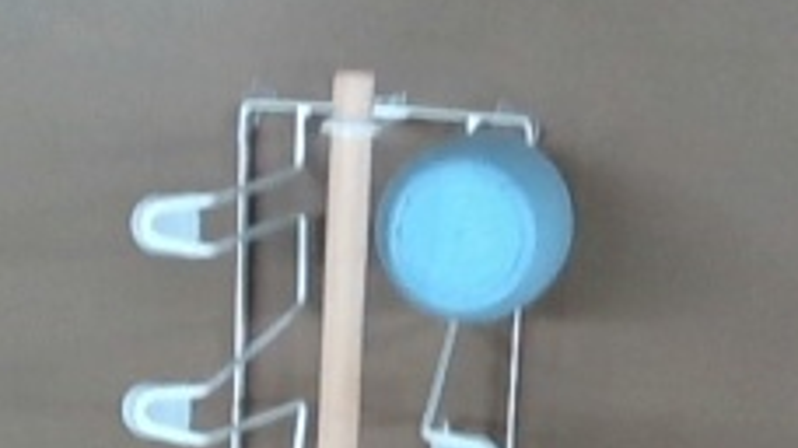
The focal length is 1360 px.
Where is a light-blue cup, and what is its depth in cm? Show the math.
Position in the image: (481, 222)
Edges: (376, 227), (572, 227)
Size in pixels = 572 − 376 = 196 px
Real size ≈ 7.1 cm
Distance = focal length × real size / size in pixels = 1360 × 7.1 / 196 = 49.3 cm
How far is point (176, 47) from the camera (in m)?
0.621
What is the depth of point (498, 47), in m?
0.616
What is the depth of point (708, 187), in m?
0.621
